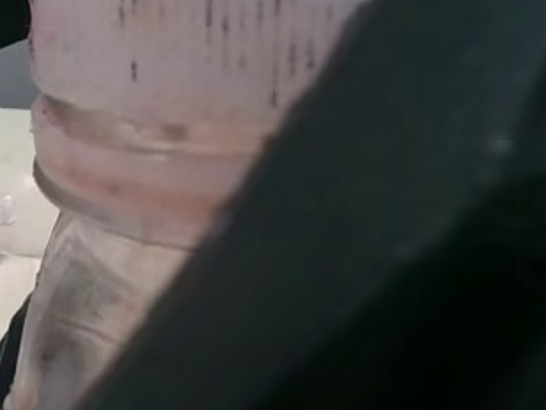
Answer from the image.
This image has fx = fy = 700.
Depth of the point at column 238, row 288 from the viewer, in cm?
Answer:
5.4 cm
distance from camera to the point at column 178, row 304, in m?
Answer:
0.061 m
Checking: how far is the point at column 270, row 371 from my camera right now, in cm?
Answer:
5.0 cm
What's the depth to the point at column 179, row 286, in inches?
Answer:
2.4 in
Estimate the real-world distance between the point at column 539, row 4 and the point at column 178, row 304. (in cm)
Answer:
3.6 cm
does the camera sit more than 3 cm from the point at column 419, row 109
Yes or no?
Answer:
yes
